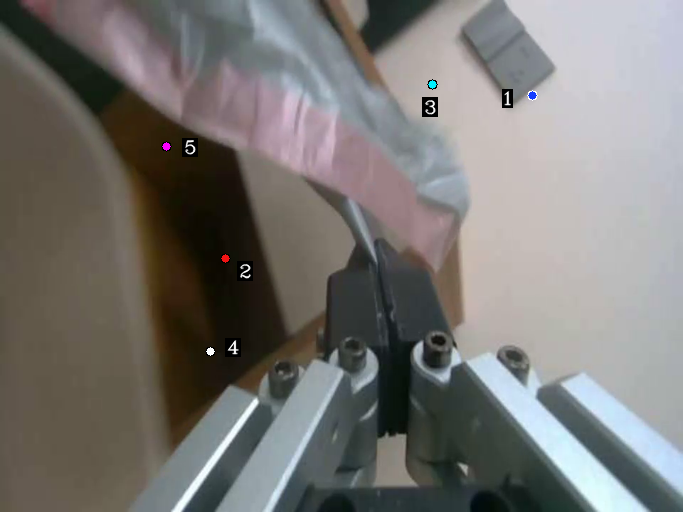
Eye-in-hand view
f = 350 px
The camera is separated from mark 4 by 567 mm.
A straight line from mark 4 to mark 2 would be 203 mm long.
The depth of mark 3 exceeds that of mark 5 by 115 mm.
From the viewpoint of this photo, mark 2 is 732 mm away.
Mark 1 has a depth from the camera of 642 mm.
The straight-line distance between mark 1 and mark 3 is 187 mm.
